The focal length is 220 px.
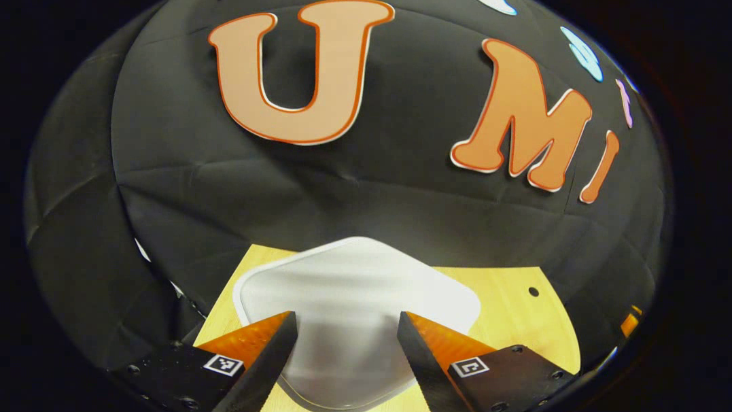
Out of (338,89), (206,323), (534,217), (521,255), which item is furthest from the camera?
(521,255)

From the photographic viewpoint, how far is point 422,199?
44.5cm

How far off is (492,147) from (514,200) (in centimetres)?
18.8

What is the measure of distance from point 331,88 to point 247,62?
0.170 meters

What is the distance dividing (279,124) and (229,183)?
0.203 m

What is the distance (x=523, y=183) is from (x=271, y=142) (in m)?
0.551

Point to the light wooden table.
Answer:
(510,304)

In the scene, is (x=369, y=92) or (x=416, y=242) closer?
(x=369, y=92)

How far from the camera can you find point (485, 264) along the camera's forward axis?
2.072 ft

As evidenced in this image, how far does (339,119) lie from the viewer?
0.327 m

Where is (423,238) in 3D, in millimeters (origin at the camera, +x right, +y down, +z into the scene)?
(145, 90, 522)

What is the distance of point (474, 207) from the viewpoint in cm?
45.8

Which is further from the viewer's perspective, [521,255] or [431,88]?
[521,255]

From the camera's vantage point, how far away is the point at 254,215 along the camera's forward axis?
0.493m

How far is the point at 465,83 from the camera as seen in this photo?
28.6cm

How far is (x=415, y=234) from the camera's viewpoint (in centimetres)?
51.5

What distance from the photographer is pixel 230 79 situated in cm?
27.3

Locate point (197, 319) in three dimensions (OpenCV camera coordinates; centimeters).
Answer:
(-63.2, 49.0, 52.7)
